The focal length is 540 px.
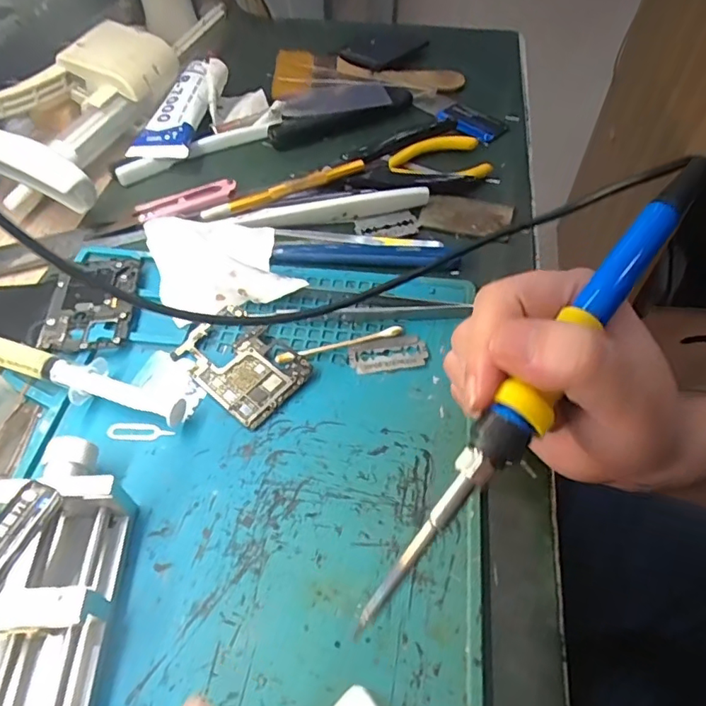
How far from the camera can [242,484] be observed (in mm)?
249

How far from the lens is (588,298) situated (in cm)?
19.2

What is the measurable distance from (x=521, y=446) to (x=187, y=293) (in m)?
0.219

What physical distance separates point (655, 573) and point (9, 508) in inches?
17.34

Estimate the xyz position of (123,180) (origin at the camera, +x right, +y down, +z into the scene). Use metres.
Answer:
(-0.162, -0.122, 0.380)

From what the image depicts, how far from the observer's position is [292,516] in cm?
23.9

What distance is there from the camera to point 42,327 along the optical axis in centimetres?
29.8

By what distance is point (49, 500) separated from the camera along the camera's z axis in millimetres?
208

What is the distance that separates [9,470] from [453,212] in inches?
11.50

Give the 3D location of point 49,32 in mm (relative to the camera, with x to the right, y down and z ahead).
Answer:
(-274, -289, 486)

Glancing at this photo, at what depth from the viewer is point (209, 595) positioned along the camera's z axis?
0.721 feet

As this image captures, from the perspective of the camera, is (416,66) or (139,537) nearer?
(139,537)

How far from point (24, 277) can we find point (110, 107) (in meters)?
0.146

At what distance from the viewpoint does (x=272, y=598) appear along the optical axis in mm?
219

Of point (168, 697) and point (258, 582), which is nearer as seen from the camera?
point (168, 697)

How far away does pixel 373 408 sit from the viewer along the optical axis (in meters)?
0.272

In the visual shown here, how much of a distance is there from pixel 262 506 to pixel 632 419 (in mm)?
156

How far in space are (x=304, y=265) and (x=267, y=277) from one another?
0.099ft

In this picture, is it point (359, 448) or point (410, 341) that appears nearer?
point (359, 448)

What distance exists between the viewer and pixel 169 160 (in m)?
0.385

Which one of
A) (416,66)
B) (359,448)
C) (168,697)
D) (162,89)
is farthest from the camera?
(416,66)

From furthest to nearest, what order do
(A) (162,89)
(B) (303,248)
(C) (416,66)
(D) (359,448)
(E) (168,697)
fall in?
(C) (416,66) > (A) (162,89) > (B) (303,248) > (D) (359,448) > (E) (168,697)

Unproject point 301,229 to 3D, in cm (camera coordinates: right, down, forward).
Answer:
(-3.3, -8.0, 34.5)
